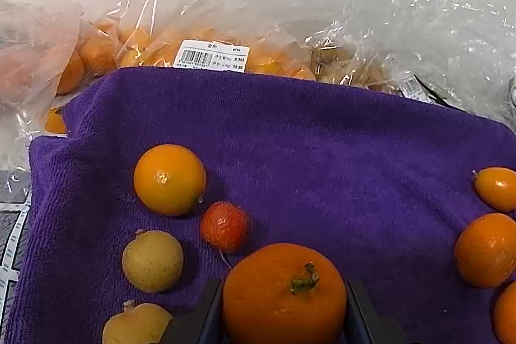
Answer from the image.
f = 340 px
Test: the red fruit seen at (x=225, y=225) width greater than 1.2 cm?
Yes
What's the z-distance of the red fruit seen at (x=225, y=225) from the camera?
Approx. 0.140 m
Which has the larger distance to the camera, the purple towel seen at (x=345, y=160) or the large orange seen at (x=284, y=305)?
The purple towel
